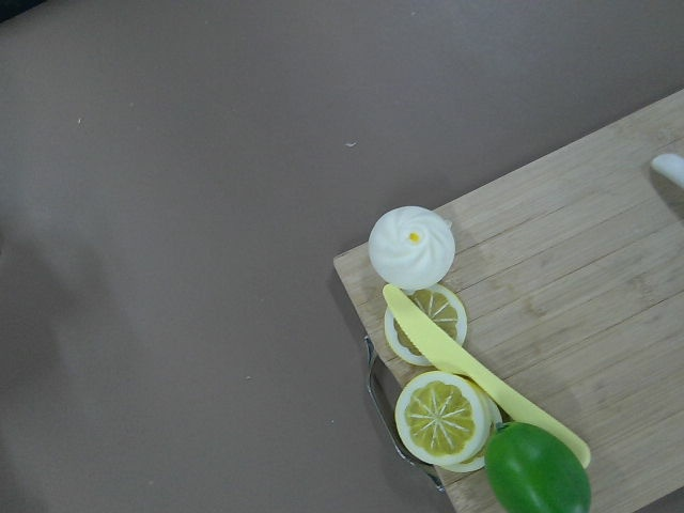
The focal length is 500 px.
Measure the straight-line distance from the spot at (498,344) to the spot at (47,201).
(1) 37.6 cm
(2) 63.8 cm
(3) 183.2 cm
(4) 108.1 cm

1

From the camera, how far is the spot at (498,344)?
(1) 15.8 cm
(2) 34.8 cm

2

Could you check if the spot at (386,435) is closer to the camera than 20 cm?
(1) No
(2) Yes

1

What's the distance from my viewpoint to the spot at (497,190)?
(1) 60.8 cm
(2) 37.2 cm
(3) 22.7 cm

2

